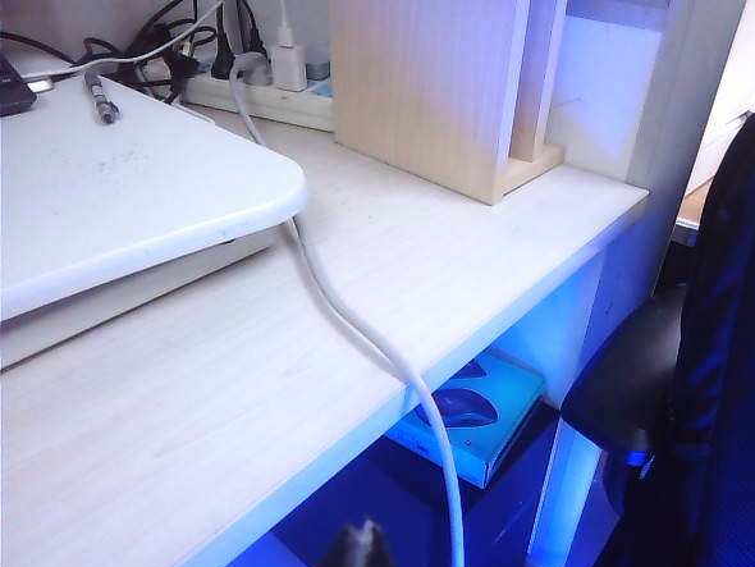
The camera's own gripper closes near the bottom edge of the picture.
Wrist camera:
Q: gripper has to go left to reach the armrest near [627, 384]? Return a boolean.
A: false
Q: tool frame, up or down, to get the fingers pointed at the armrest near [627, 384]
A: down
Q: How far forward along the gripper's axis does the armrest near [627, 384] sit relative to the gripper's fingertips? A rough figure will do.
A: roughly 0.30 m
